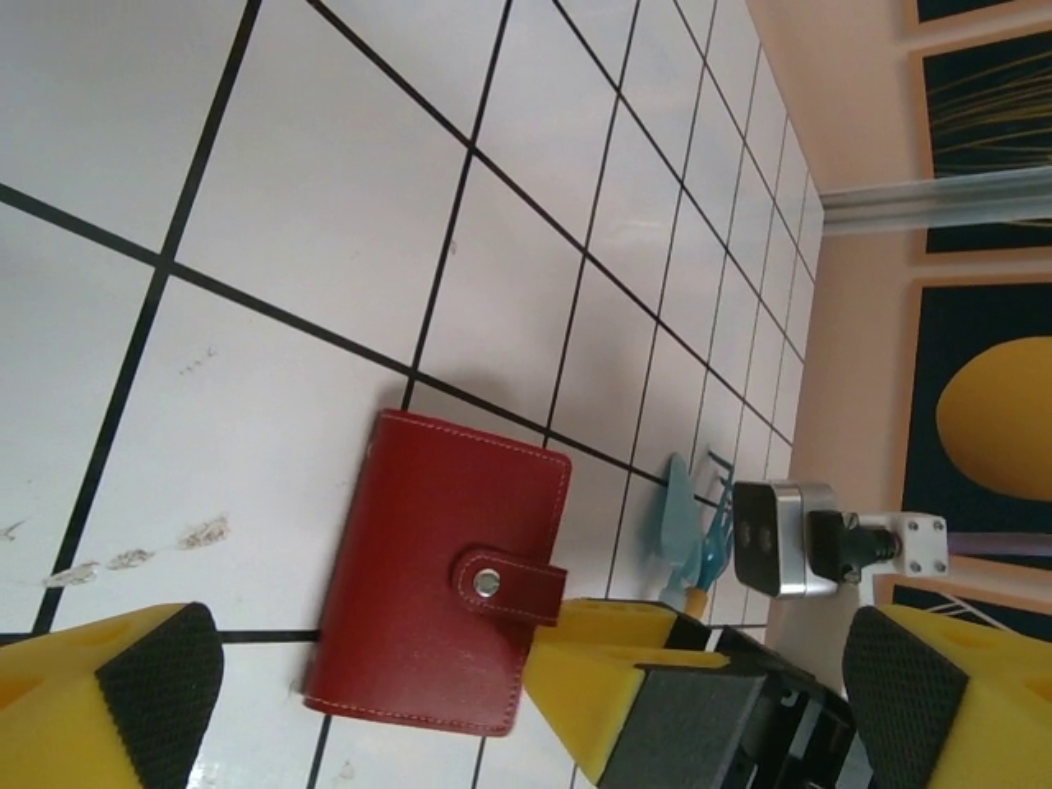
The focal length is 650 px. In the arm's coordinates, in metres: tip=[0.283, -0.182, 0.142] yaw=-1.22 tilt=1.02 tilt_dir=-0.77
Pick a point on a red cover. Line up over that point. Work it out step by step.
Red cover: at (454, 505)
Spot straight below the gripper: (112, 505)
Gap right in the image ≈ 0.099 m
Gap up in the image ≈ -0.016 m
Image right, in the arm's axes = (cos(yaw), sin(yaw)) = (cos(-1.22), sin(-1.22)) = (0.344, -0.939)
Image up, in the arm's axes = (-sin(yaw), cos(yaw)) = (0.939, 0.344)
Move = gap right × image right + gap up × image up = 0.099 × (0.344, -0.939) + (-0.016) × (0.939, 0.344) = (0.019, -0.098) m
Target = tip + move = (0.283, -0.182) + (0.019, -0.098) = (0.302, -0.280) m
Distance to move = √(0.019² + (-0.098)²) = 0.100 m
Already lined up (within 0.02 m)? 0.100 ≥ 0.02, so no
